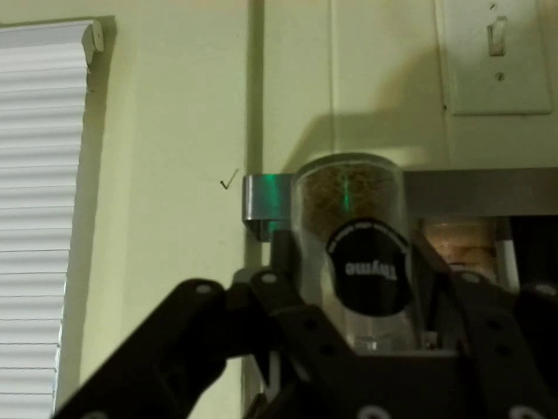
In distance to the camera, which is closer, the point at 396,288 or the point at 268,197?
the point at 396,288

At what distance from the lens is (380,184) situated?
0.151m

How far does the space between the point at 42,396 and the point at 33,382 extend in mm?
15

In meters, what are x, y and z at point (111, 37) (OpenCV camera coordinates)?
(-0.185, -0.190, 0.466)

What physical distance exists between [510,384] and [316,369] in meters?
0.034

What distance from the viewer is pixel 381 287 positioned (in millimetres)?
136

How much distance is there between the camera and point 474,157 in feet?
1.049

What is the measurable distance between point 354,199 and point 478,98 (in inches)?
9.19

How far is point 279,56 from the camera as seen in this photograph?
0.345 meters

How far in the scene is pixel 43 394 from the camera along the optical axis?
1.203 ft

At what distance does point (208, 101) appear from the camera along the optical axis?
313 mm

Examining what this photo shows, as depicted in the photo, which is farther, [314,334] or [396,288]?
[396,288]

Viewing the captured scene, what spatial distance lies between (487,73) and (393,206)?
239 mm

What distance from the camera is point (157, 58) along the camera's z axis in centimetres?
32.5

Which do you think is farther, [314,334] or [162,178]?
[162,178]

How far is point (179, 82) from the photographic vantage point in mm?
318

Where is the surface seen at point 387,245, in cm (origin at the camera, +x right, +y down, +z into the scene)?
(3.6, 1.2, 14.1)
